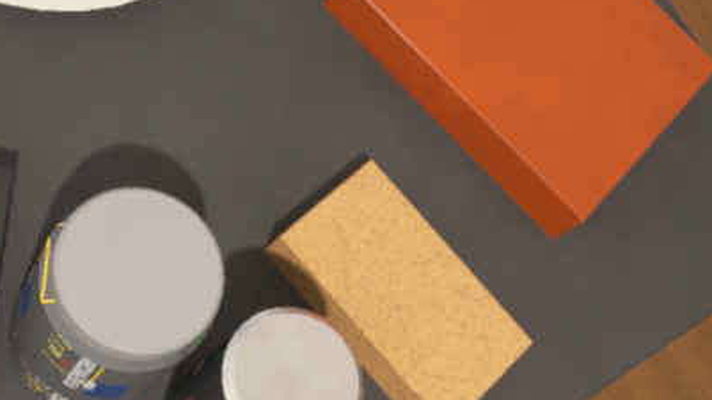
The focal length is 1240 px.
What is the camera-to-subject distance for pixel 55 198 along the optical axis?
65.6cm

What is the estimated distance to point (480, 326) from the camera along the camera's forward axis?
697 mm

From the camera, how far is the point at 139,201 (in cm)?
54.3

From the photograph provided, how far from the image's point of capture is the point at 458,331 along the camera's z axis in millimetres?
691

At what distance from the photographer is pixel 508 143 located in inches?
29.19

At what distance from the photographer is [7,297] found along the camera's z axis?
627 millimetres
